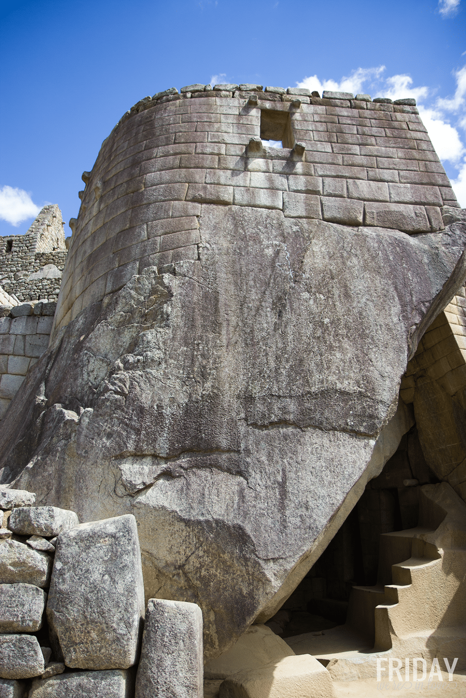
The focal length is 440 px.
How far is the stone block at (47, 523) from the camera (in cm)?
239.5
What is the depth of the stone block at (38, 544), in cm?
236.7
